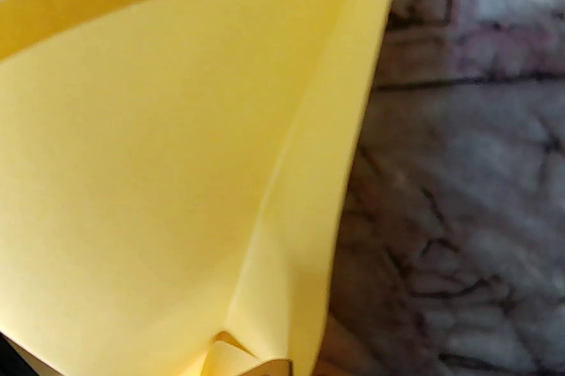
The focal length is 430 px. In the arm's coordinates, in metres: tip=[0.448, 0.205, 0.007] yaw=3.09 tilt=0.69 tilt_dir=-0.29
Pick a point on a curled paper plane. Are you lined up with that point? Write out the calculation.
Curled paper plane: at (74, 151)
Going straight down, the gripper lands at: (307, 343)
Error right in the picture ≈ -0.024 m
Error up in the picture ≈ 0.052 m
Picture right, in the arm's axes = (cos(yaw), sin(yaw)) = (cos(3.09), sin(3.09)) = (-0.999, 0.052)
Picture up, in the arm's axes = (-sin(yaw), cos(yaw)) = (-0.052, -0.999)
Move = error right × picture right + error up × picture up = -0.024 × (-0.999, 0.052) + 0.052 × (-0.052, -0.999) = (0.021, -0.053) m
Target = tip + move = (0.448, 0.205) + (0.021, -0.053) = (0.469, 0.152) m
Distance to move = √(0.021² + (-0.053)²) = 0.057 m
Lined up (within 0.02 m)? 0.057 ≥ 0.02, so no
